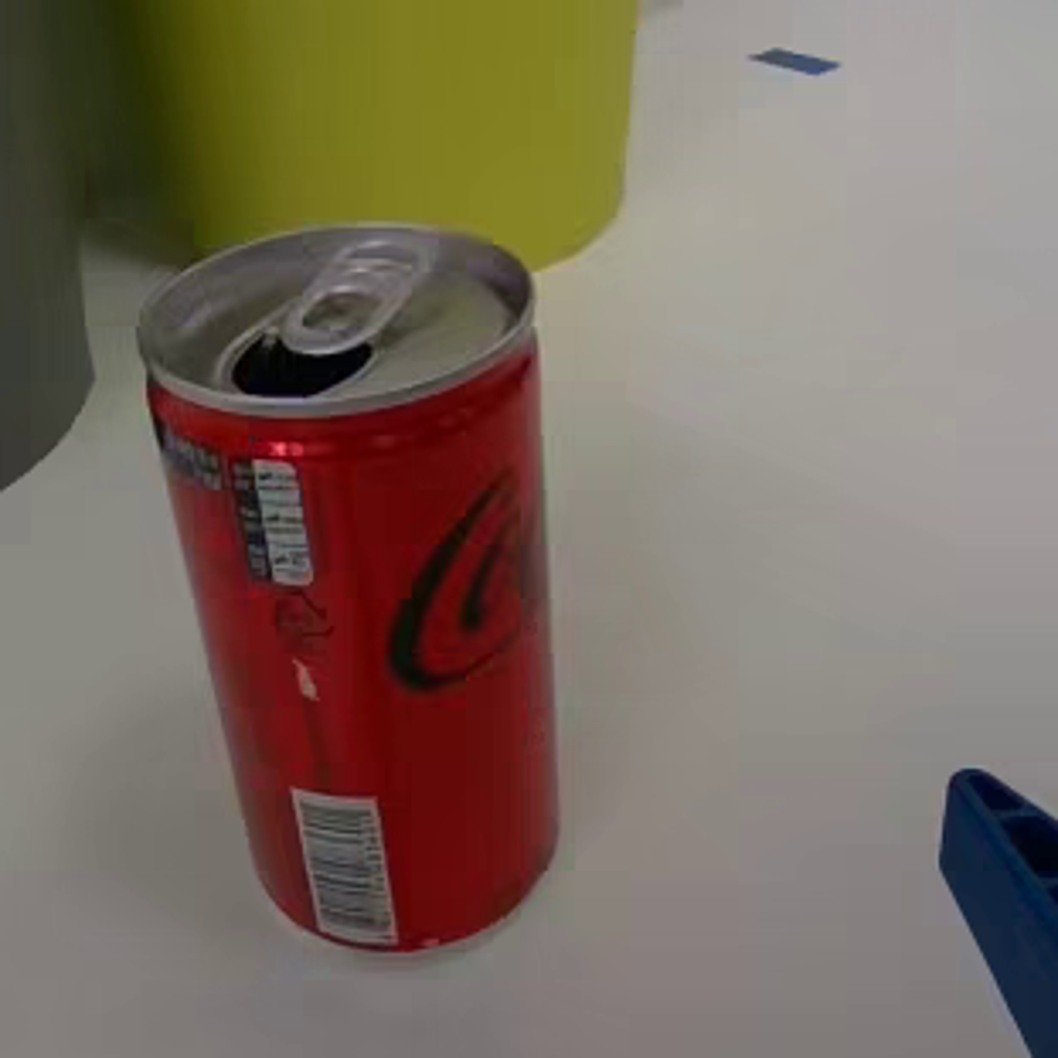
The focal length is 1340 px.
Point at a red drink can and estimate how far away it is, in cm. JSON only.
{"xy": [365, 586], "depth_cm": 16.9}
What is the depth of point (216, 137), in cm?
40.3
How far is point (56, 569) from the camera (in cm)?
30.8
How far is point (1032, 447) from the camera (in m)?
0.314
